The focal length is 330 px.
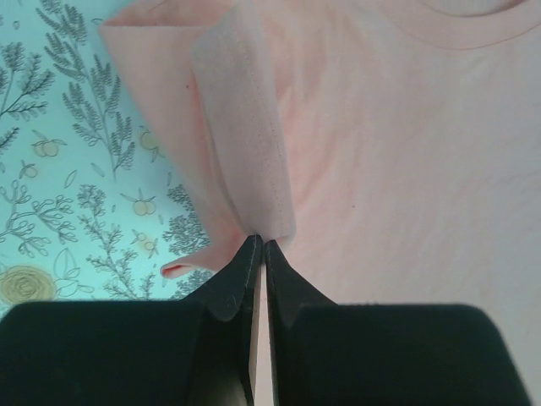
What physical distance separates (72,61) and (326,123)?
163mm

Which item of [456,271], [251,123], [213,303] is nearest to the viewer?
[213,303]

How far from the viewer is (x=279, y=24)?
0.670ft

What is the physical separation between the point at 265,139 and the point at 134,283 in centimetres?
16.2

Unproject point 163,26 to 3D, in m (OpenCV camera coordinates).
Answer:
(-0.057, -0.102, 0.187)

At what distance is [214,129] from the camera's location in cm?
16.5

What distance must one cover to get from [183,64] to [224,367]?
0.581ft

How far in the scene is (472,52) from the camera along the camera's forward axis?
23.4cm

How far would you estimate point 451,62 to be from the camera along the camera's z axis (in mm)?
233

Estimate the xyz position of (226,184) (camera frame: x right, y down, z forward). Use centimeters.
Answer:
(-2.0, -1.1, 17.3)

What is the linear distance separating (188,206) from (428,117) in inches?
7.47

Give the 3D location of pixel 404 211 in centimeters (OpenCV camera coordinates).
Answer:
(11.6, 0.4, 27.3)

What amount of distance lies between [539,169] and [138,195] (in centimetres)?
33.1

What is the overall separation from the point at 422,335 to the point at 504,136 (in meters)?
0.30

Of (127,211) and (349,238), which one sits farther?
(349,238)

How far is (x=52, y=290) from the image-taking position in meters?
0.24

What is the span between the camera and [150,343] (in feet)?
0.10

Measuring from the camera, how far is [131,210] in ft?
0.75

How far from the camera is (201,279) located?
0.26 meters

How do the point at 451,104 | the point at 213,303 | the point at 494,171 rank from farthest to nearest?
the point at 494,171
the point at 451,104
the point at 213,303

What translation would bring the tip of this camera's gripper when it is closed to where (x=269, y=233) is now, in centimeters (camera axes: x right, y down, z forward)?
(0.4, -0.4, 2.5)

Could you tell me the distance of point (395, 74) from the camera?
0.753 feet

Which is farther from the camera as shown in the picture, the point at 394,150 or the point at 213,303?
the point at 394,150

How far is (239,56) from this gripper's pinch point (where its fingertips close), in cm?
8.7

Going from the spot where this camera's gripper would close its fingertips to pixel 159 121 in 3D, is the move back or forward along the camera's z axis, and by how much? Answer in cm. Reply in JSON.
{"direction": "forward", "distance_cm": 4.8}

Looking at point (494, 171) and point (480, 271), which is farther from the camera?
point (480, 271)

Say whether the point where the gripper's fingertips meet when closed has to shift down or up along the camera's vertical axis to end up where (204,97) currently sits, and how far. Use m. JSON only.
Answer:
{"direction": "up", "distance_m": 0.071}
